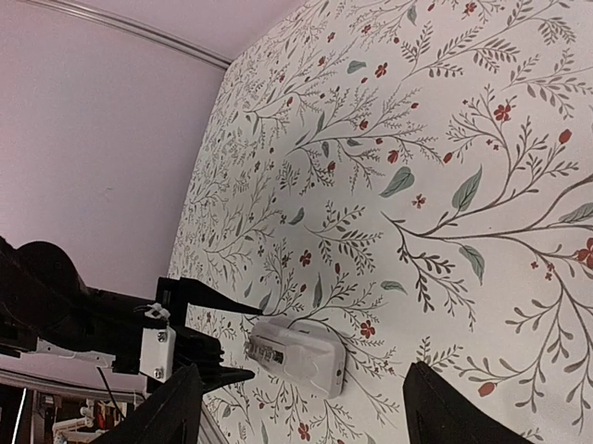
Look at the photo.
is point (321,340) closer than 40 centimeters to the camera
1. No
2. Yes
2
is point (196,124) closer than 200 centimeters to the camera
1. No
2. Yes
2
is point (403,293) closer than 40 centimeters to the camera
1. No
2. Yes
2
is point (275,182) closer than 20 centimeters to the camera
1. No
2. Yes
1
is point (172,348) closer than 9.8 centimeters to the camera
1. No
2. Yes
1
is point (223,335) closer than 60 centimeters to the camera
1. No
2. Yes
2
